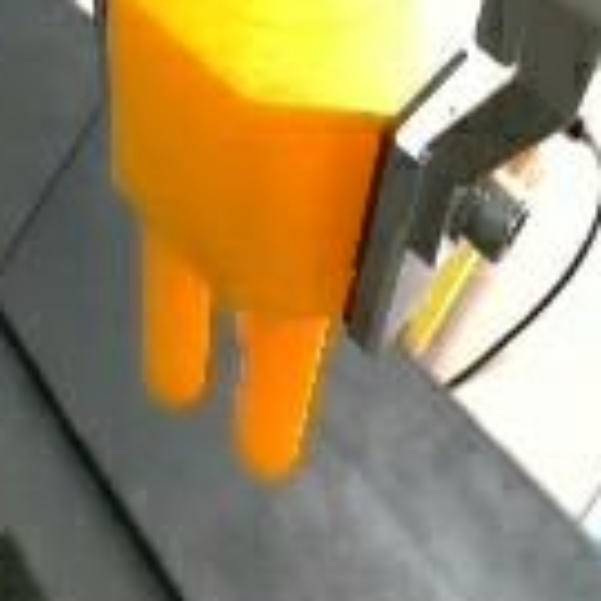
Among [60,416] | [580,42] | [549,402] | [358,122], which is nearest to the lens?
[580,42]

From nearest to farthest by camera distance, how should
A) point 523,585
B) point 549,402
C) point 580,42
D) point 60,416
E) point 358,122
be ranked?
point 580,42 → point 358,122 → point 523,585 → point 60,416 → point 549,402

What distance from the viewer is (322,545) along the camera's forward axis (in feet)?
1.322

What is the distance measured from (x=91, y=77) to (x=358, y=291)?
1.658ft

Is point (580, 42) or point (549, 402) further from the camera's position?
point (549, 402)

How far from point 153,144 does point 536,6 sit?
69mm

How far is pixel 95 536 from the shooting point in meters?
0.382

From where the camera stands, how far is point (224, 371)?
0.459m

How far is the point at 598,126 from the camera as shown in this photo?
0.536 metres

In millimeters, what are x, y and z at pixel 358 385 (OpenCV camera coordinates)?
(36, 41, 462)

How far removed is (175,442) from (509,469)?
20.4 centimetres

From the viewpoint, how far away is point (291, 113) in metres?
0.114

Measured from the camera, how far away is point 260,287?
13.4 centimetres

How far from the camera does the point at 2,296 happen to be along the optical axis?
0.477m

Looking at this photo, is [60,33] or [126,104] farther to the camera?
[60,33]

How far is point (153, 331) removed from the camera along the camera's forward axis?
0.177m

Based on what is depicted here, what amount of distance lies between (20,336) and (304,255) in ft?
1.256

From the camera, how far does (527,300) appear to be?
1.794 feet

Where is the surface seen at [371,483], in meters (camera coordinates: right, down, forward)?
(0.042, 0.082, 0.427)

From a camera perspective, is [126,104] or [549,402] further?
[549,402]

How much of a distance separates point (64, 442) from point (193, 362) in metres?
0.276

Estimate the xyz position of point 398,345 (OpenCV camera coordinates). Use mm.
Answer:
(64, 23, 482)

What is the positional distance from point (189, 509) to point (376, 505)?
11.0 cm
